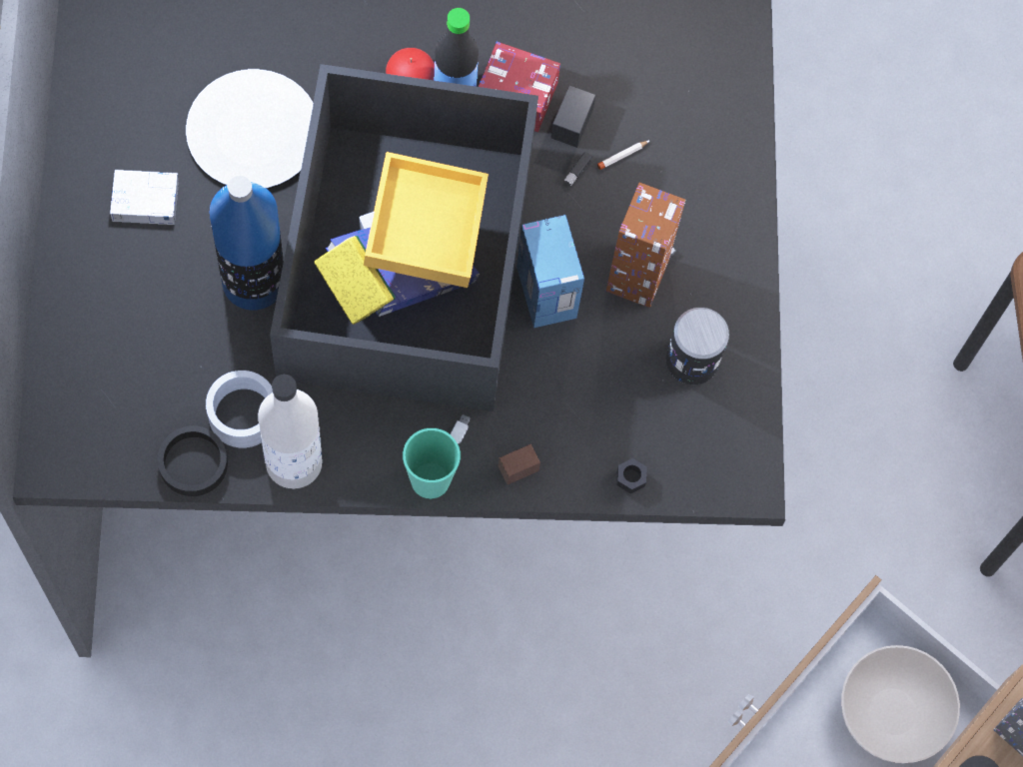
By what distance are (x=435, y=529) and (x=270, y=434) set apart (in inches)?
43.22

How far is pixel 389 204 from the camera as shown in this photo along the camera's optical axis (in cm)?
315.2

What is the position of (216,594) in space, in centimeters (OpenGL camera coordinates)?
(-50.2, -35.9, -398.8)

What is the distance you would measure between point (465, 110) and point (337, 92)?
0.585 feet

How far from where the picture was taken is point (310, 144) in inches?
123.84

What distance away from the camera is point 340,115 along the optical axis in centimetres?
329.9

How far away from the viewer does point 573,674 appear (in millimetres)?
3969

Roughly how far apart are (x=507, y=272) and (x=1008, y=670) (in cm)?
140.3

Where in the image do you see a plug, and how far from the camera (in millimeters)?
[578, 168], 3327 millimeters

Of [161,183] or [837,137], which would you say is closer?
[161,183]

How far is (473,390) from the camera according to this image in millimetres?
3142

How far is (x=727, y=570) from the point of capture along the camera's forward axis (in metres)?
4.044

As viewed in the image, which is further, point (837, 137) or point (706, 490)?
point (837, 137)

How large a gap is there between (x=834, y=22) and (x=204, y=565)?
156.5 cm

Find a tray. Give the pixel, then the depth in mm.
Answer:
(426, 220), 3148 mm

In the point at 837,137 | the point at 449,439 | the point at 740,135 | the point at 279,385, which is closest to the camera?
the point at 279,385

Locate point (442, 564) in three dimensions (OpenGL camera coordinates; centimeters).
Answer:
(-11.9, -31.1, -402.4)

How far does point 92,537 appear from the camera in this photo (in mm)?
3913

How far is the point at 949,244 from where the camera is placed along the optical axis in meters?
4.277
